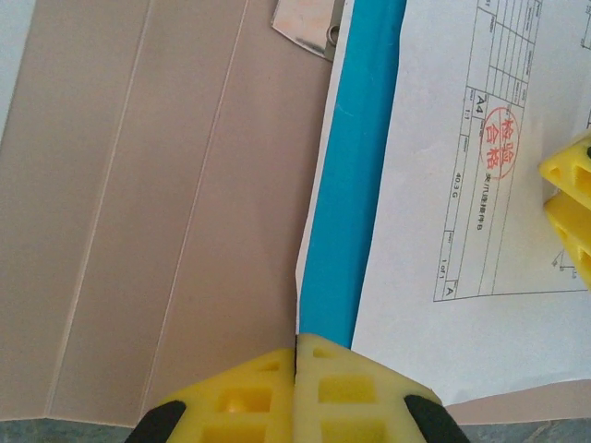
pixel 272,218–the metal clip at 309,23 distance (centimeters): 5.3
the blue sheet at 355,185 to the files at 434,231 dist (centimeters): 3.5
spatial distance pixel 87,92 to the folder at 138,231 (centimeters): 3.3
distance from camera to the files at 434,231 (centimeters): 12.1
